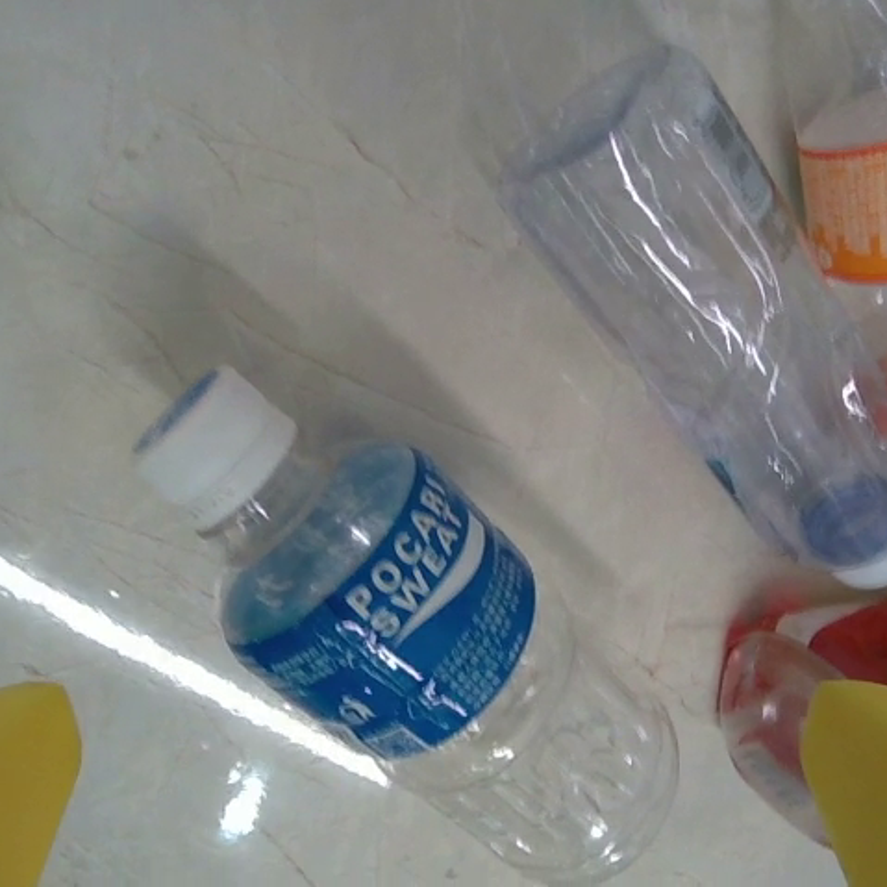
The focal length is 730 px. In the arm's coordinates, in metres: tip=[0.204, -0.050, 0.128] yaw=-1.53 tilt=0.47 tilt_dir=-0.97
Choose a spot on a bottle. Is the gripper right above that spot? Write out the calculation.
Bottle: pixel (384, 608)
Where the gripper would land: (323, 566)
Gap right in the image ≈ 0.011 m
Gap up in the image ≈ -0.008 m
Image right, in the arm's axes = (cos(yaw), sin(yaw)) = (cos(-1.53), sin(-1.53)) = (0.041, -0.999)
Image up, in the arm's axes = (-sin(yaw), cos(yaw)) = (0.999, 0.041)
Move = gap right · image right + gap up · image up = 0.011 · (0.041, -0.999) + (-0.008) · (0.999, 0.041) = (-0.008, -0.011) m
New position = tip + move = (0.204, -0.050) + (-0.008, -0.011) = (0.196, -0.061) m
Distance to move = √((-0.008)² + (-0.011)²) = 0.014 m
Lined up (within 0.02 m)? 0.014 < 0.02, so yes
